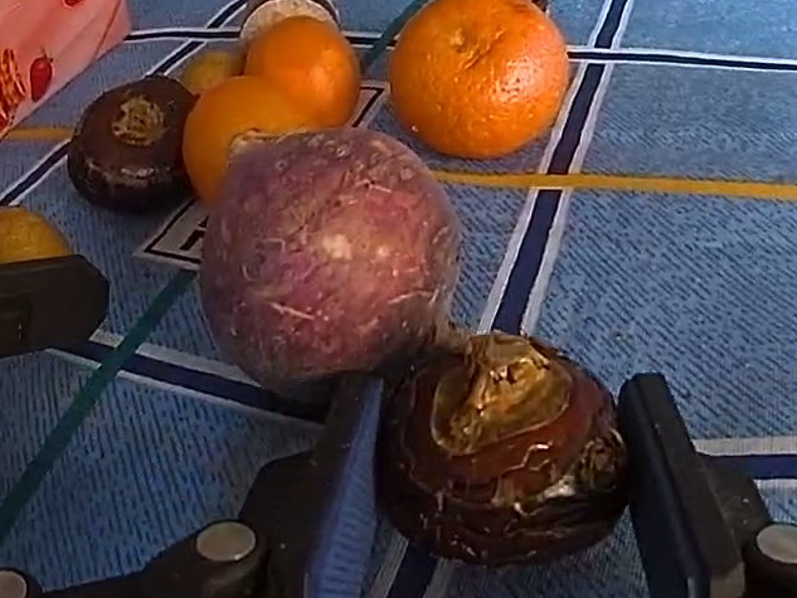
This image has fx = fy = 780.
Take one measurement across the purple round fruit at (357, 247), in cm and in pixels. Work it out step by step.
Physical span ≈ 4.5 cm
Endpoints: (201, 287), (457, 222)
Span in pixels = sqrt((457 - 201)^2 + (287 - 222)^2) = 264 px
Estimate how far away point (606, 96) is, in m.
0.232
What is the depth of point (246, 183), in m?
0.124
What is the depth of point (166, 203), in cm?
19.5
